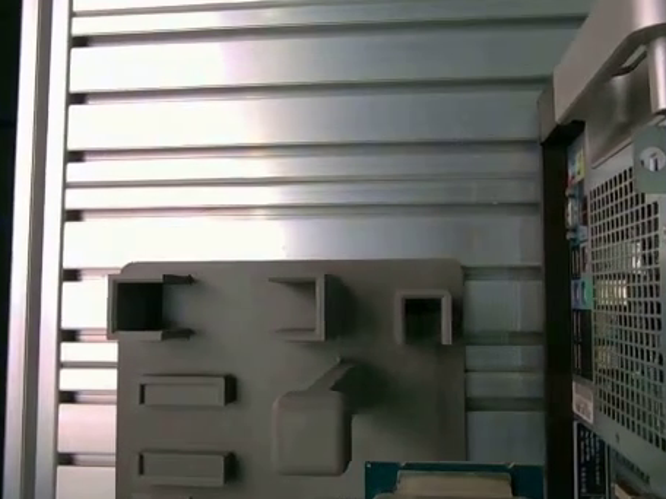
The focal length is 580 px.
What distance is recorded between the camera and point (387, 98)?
14.43 inches

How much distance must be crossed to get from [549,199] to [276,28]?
20.6 cm

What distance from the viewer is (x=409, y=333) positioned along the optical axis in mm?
337

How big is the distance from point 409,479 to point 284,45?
31.2 centimetres

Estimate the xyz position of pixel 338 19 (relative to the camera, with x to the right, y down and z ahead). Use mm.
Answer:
(4, -149, 375)

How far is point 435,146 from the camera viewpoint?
36.0 cm

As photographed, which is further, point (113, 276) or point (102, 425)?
point (102, 425)

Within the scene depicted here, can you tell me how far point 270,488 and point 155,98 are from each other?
261mm

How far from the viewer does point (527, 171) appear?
35.0 cm

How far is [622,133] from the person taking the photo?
24.7cm

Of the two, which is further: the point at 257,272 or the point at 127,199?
the point at 127,199

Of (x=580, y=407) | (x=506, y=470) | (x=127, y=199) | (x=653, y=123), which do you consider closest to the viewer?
(x=506, y=470)

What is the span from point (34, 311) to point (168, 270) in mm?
98

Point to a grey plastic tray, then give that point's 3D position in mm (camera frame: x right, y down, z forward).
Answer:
[240, 340], at (-57, 57, 362)

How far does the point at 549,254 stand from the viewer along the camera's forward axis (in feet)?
1.072

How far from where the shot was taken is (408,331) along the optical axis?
0.336 meters

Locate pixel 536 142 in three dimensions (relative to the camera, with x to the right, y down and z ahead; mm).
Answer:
(126, -67, 351)

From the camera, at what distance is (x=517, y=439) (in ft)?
1.109
